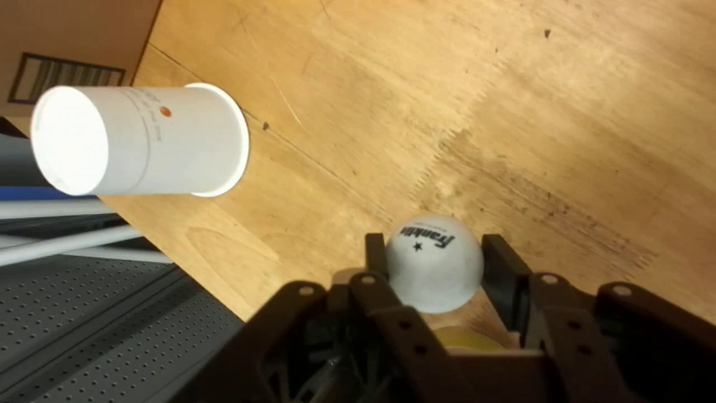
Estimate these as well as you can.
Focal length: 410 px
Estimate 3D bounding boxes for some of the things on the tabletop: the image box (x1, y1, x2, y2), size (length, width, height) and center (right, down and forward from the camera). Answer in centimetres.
- white paper cup: [31, 83, 249, 197], [7.3, 6.9, 10.9], [-13.0, -4.1, 27.2] cm

